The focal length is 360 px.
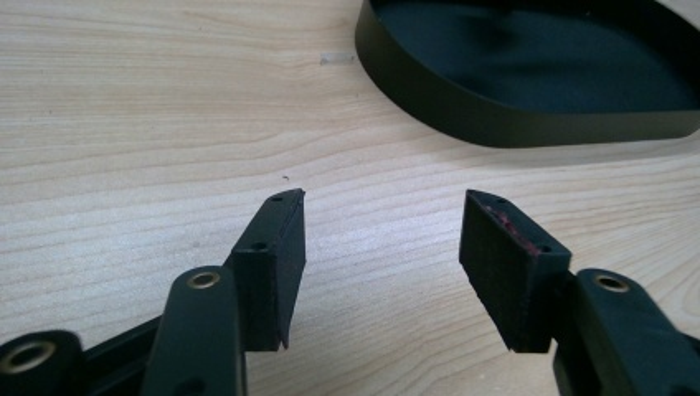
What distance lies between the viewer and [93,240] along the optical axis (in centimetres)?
12.6

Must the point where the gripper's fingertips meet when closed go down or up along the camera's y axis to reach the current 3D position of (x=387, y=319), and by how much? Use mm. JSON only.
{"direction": "down", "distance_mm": 39}

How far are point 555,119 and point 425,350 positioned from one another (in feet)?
0.456

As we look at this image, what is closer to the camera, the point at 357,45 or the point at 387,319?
the point at 387,319

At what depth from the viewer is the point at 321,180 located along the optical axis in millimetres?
163

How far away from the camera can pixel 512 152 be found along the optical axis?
20.6 centimetres

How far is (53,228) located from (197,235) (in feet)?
0.155

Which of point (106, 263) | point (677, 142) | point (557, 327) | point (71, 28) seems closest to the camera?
point (557, 327)

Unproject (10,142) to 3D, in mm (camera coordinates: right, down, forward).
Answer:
(-131, -22, 137)

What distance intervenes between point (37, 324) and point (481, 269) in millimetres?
132

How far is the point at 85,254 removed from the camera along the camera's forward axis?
4.82 inches

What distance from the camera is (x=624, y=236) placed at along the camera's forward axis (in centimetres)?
19.2

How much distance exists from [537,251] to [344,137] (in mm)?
125

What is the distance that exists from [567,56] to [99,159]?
31.4 centimetres

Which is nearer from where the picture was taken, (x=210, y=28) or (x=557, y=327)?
(x=557, y=327)

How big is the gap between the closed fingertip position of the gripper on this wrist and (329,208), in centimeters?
4.7

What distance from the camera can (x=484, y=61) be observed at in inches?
9.60

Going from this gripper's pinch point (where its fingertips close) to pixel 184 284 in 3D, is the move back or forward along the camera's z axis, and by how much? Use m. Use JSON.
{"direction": "back", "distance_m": 0.047}

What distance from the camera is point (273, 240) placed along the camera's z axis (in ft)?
0.245

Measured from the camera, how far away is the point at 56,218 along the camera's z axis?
127 millimetres

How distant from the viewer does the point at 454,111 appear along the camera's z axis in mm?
185

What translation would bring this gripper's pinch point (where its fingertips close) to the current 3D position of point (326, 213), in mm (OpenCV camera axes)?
(-20, -1, 41)

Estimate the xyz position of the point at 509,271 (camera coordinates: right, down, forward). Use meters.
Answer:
(0.034, 0.016, 0.077)

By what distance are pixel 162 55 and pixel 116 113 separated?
0.143 feet

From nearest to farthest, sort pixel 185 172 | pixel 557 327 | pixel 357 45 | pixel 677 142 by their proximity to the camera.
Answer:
pixel 557 327 < pixel 185 172 < pixel 357 45 < pixel 677 142

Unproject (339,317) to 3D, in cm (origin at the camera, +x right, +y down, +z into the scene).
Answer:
(-0.4, 4.4, 13.2)

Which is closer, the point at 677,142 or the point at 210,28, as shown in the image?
the point at 210,28
